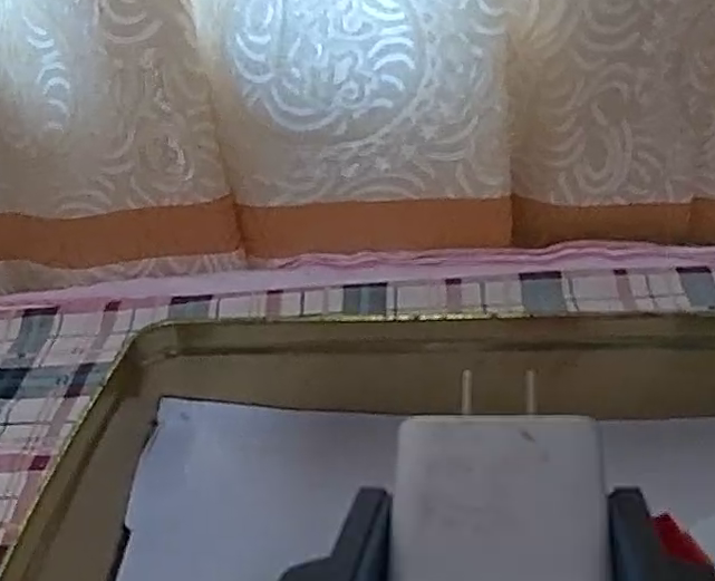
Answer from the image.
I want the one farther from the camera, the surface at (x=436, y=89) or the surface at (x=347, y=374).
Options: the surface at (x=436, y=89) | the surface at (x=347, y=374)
the surface at (x=436, y=89)
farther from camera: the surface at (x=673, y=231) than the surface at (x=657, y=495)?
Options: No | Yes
Yes
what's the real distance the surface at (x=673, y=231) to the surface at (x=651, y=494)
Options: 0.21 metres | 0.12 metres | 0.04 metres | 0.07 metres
0.21 metres
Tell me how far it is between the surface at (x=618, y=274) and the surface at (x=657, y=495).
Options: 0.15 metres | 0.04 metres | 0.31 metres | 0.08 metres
0.15 metres
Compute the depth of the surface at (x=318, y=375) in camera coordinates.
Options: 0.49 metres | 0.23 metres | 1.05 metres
0.23 metres
